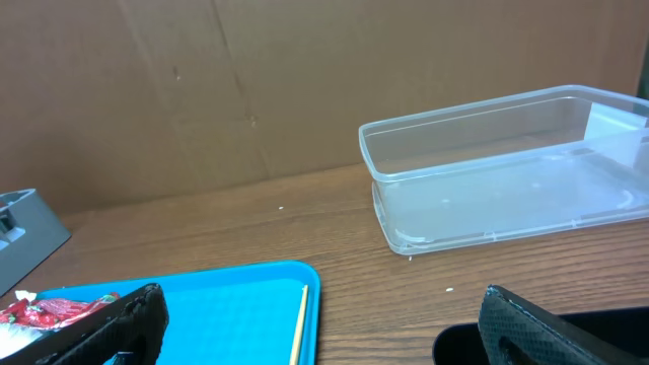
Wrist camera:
[INFO] the chopstick left or right of hand: left
[INFO] the chopstick distance from viewpoint: 34.6 centimetres
